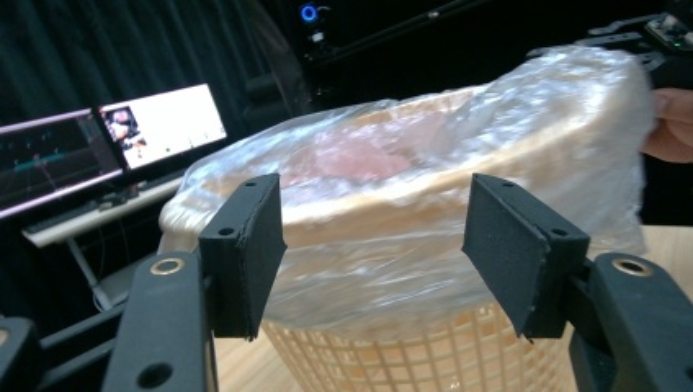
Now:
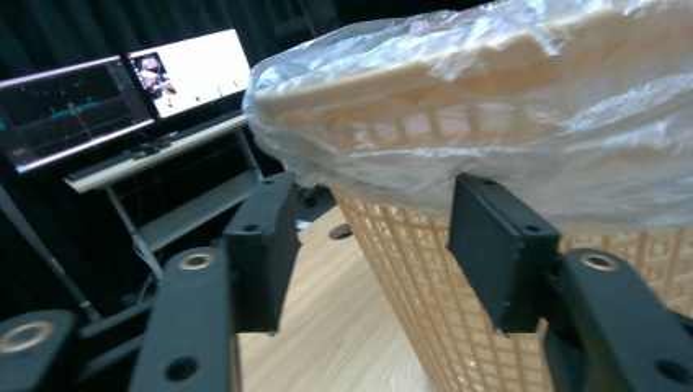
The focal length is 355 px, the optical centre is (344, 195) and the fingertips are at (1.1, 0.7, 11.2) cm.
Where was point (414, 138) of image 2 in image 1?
[287, 228]
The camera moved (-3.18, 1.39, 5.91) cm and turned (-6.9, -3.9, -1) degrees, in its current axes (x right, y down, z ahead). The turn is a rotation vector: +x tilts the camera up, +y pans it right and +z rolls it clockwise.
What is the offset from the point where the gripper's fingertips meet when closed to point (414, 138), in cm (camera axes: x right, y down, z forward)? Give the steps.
Match in image 1: (287, 228)
Lens distortion: small
Without the rotation = (287, 228) rotated by (6.9, 3.9, 1) degrees = (312, 184)
Shift in x = 312 - 414 = -102 px
Pixels from centre = 312 - 344 = -32 px
Depth = (focal length * move right - pixels from centre * move ahead) / shift = (355 * (-3.18) - (-32) * 5.91) / (-102) = (-1128.9 - (-189.12)) / (-102) = -939.78 / (-102) = 9.2 cm
Right of the camera = (x - centre x) * depth / focal length = (414 - 344) * 9.2 / 355 = 1.8 cm
Down from the camera = (y - centre y) * depth / focal length = (138 - 195) * 9.2 / 355 = -1.5 cm
From the fingertips = (right, down, depth) - fingertips = (1.8, -1.5, 9.2) - (1.1, 0.7, 11.2) = (0.7, -2.2, -2.0) cm
Would closing now pinch that exact spot? no
